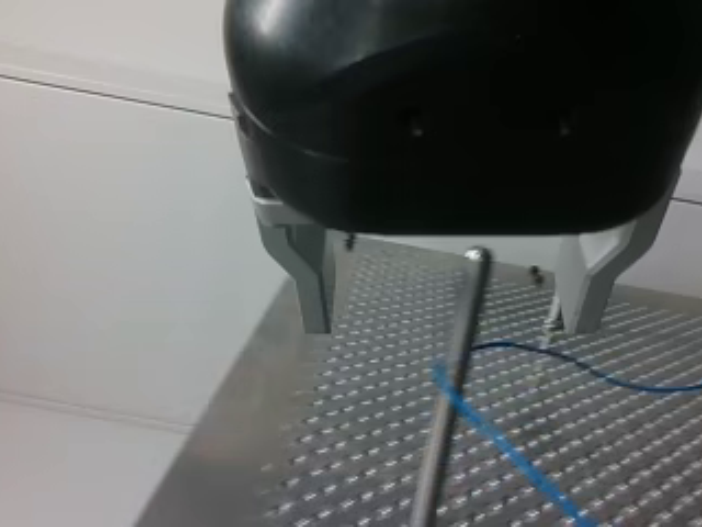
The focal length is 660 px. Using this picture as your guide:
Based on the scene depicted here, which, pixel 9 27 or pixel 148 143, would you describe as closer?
pixel 148 143

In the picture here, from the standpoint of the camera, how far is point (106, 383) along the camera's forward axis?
146.5cm

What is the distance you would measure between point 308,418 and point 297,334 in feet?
0.360

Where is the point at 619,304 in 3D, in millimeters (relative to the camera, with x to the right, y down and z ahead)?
(283, 43, 685)

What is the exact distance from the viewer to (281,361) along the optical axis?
18.64 inches

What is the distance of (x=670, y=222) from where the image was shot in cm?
115.8

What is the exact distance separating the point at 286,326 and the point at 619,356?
0.940 ft

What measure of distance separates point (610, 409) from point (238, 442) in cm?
27.0

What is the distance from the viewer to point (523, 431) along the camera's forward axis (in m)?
0.430

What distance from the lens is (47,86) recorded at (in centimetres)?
123.0

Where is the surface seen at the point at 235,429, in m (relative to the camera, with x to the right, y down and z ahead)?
(-0.067, 0.096, 0.391)

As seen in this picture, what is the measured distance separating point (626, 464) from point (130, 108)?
106.4 cm

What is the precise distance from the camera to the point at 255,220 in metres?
1.269

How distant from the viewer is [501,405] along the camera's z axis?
459 mm

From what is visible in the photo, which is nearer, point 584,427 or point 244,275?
point 584,427

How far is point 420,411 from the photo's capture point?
436mm

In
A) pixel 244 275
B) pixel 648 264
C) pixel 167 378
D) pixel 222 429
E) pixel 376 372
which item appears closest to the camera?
pixel 222 429

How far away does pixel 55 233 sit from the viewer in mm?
1338

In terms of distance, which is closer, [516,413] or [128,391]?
[516,413]

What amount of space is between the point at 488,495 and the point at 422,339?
18.8cm

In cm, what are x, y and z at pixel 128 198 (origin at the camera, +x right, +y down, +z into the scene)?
(-41.4, -12.0, 128.8)

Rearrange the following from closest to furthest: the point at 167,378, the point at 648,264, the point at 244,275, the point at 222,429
1. the point at 222,429
2. the point at 648,264
3. the point at 244,275
4. the point at 167,378

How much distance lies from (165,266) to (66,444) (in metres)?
0.431
